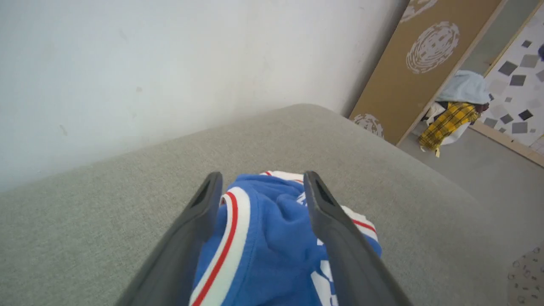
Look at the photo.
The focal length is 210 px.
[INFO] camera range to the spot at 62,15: 0.24 meters
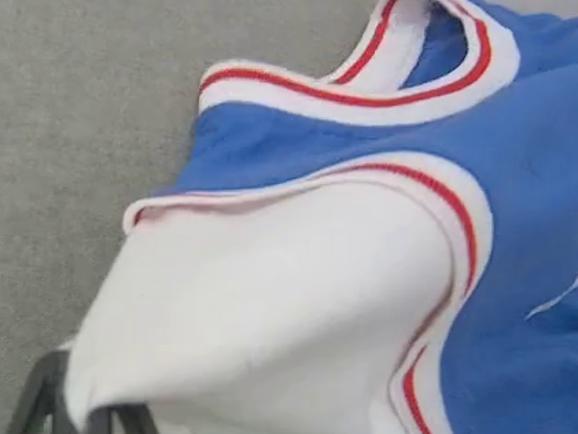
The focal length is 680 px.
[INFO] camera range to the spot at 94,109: 0.22 meters
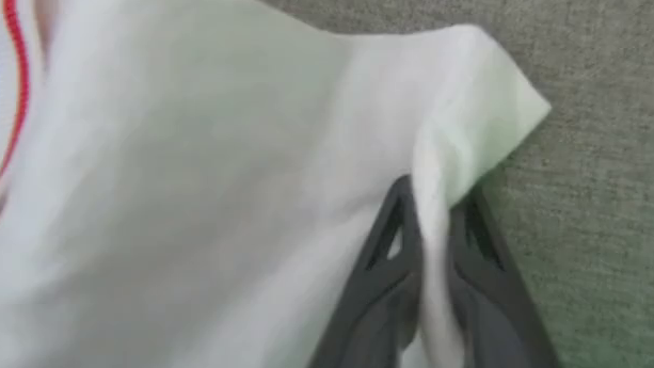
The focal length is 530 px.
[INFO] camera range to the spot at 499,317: 0.07 meters
